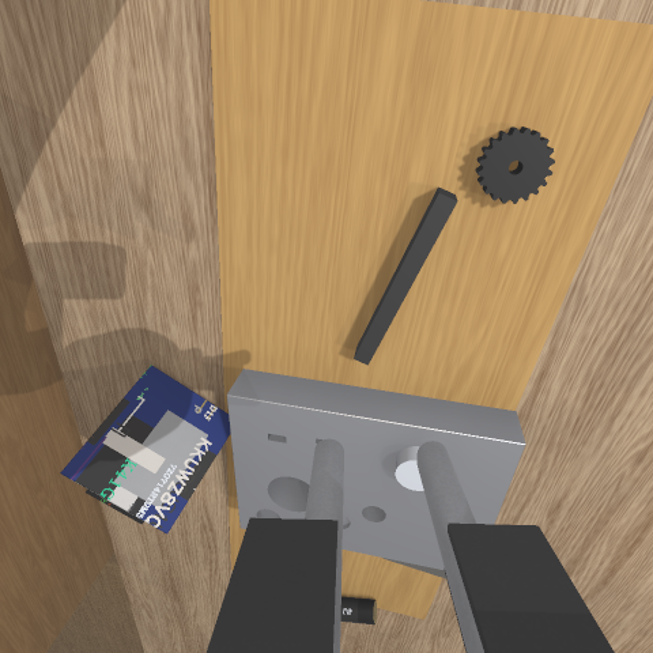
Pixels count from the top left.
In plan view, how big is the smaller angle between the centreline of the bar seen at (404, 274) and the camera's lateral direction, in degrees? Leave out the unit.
69

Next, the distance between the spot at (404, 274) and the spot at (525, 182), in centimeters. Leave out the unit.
7.2

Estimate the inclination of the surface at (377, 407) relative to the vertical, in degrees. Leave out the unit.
0

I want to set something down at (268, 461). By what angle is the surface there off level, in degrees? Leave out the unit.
0

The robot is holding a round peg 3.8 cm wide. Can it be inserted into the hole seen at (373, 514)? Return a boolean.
false

